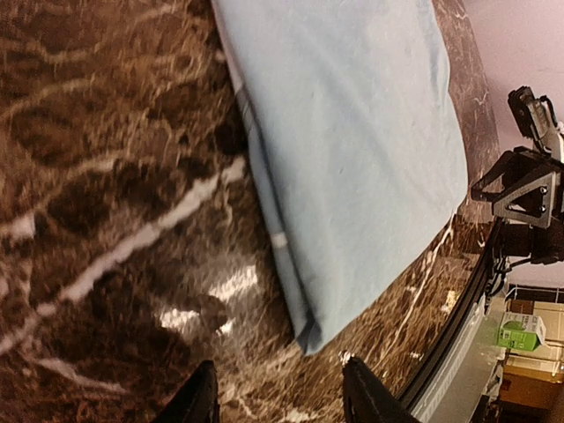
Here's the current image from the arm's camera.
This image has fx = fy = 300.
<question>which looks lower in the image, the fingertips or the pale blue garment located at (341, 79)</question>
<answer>In the image, the fingertips appear lower than the pale blue garment located at (341, 79).</answer>
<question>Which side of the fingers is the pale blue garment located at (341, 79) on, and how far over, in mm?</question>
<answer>It's 30mm to the right.</answer>
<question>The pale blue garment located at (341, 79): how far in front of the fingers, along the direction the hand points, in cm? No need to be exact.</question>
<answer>9cm along the approach axis.</answer>
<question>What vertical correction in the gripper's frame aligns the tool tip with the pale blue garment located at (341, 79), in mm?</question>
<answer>It's 91mm up.</answer>
